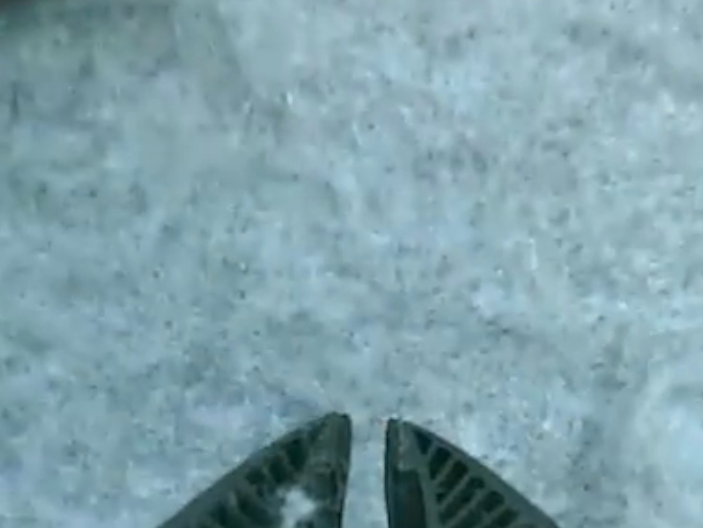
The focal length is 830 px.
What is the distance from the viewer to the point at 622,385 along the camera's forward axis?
0.436 ft

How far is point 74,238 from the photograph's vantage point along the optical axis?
0.478ft

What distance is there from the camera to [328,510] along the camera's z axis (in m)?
0.11

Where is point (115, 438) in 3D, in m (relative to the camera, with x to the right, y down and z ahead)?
(-0.038, 0.029, 0.140)

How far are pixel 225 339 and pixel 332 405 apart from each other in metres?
0.02

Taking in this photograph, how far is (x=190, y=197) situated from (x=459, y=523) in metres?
0.07

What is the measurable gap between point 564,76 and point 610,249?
1.24 inches

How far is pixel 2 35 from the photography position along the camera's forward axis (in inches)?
6.04

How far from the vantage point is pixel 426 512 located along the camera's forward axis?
104 mm

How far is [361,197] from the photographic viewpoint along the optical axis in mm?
142

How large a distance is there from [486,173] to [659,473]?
2.26 inches

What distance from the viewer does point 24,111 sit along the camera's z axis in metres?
0.15

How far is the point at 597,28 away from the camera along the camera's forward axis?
0.14 m

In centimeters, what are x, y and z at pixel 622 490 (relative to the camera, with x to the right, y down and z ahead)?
(4.4, 3.7, 13.0)

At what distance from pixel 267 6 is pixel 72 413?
7.7cm

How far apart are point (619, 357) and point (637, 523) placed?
2.7 centimetres

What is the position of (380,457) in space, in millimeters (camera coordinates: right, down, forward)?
(5, 32, 135)

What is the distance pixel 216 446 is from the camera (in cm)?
13.8
